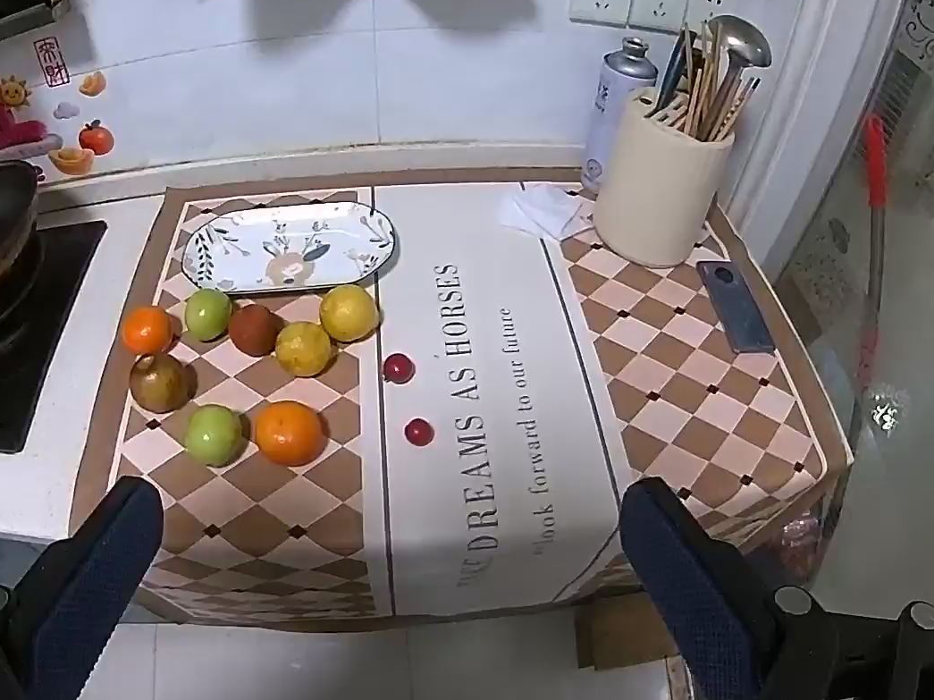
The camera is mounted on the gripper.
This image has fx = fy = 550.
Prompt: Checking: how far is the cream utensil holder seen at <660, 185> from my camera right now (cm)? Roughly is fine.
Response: 59

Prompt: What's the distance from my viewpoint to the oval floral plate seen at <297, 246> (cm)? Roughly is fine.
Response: 71

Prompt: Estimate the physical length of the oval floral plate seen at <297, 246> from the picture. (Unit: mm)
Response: 278

